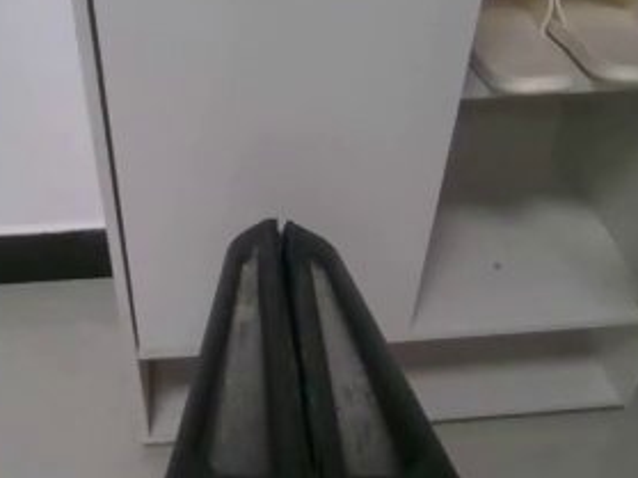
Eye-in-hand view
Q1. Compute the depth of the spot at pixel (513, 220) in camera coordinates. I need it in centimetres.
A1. 71.4 cm

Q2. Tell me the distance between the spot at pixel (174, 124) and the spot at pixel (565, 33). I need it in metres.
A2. 0.315 m

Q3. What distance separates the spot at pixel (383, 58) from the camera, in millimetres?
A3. 443 mm

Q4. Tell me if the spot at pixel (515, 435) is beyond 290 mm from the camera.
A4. yes

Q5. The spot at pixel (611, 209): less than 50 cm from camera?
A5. no

